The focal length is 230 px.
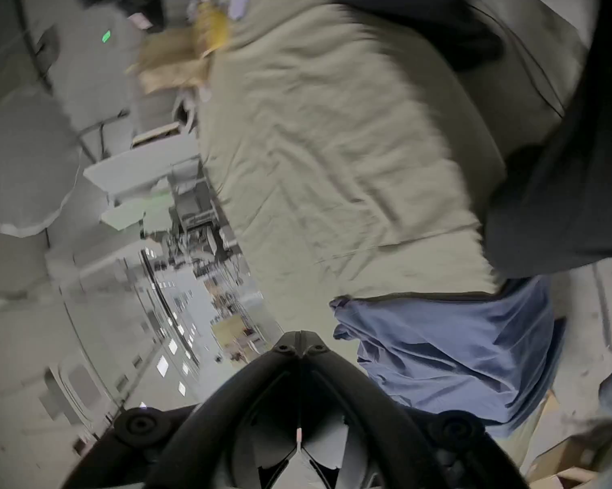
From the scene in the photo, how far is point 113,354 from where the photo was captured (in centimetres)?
486.8

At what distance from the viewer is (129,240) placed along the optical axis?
4.74 m

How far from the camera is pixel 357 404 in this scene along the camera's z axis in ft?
0.19

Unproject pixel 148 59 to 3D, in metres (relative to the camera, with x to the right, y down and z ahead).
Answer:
(-0.526, -0.618, 0.471)

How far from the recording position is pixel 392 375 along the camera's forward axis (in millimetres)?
417

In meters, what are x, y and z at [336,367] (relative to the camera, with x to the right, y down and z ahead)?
(0.012, 0.046, 0.078)

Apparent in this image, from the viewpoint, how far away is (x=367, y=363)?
474mm

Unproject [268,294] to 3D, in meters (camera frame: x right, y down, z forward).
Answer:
(-0.143, 0.193, 0.853)

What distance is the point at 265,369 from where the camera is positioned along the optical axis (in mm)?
78

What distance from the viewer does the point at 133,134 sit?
1.01 metres

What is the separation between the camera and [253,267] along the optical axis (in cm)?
81.9

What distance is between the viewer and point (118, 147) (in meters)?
1.05
